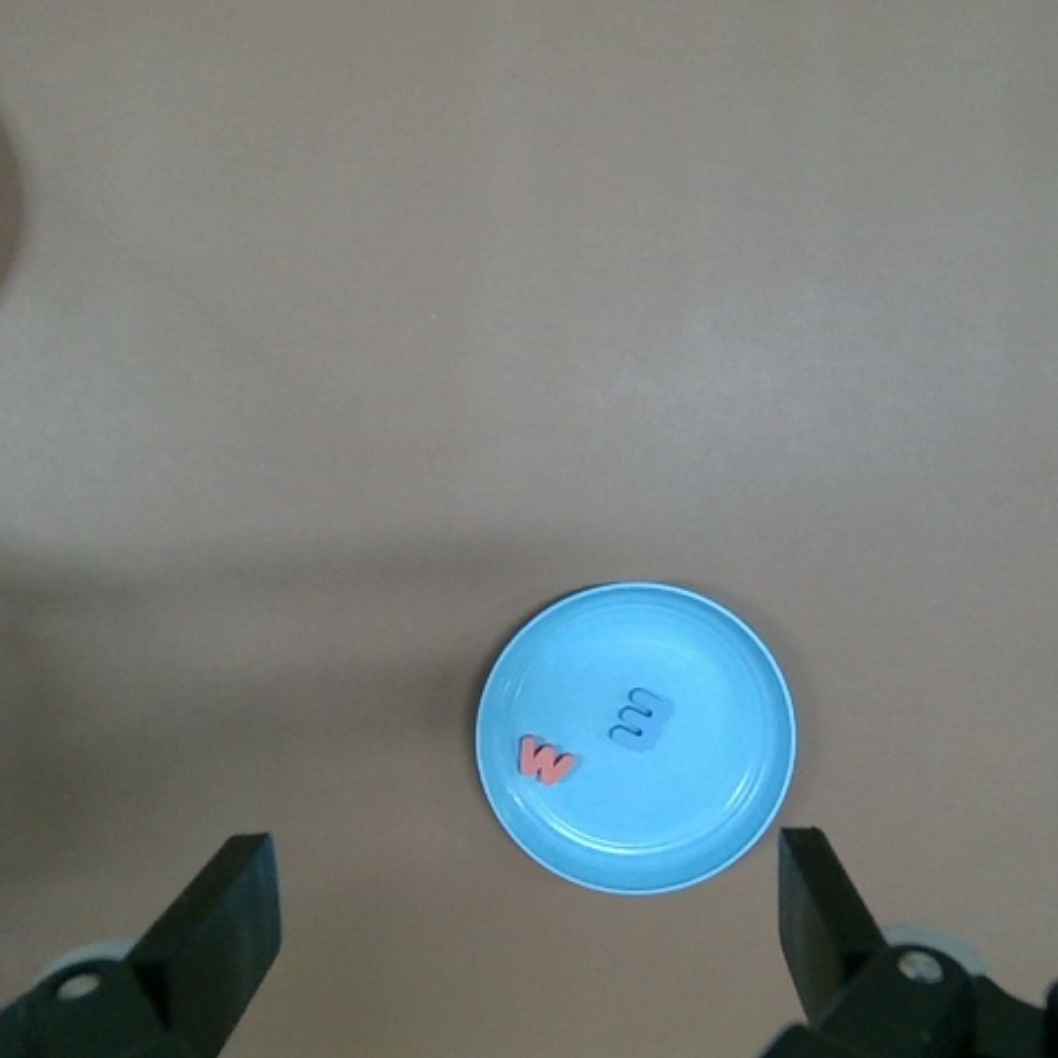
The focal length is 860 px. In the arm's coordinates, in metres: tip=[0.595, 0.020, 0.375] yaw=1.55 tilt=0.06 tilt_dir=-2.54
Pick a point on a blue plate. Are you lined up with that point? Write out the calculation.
Blue plate: at (726, 772)
Where the gripper would land: (583, 590)
Error right in the image ≈ 0.088 m
Error up in the image ≈ -0.119 m
Image right, in the arm's axes = (cos(yaw), sin(yaw)) = (cos(1.55), sin(1.55)) = (0.021, 1.000)
Image up, in the arm's axes = (-sin(yaw), cos(yaw)) = (-1.000, 0.021)
Move = error right × image right + error up × image up = 0.088 × (0.021, 1.000) + (-0.119) × (-1.000, 0.021) = (0.121, 0.086) m
Goal = tip + move = (0.595, 0.020) + (0.121, 0.086) = (0.716, 0.106) m
Length of the move = √(0.121² + 0.086²) = 0.148 m
Lined up (within 0.02 m)? 0.148 ≥ 0.02, so no
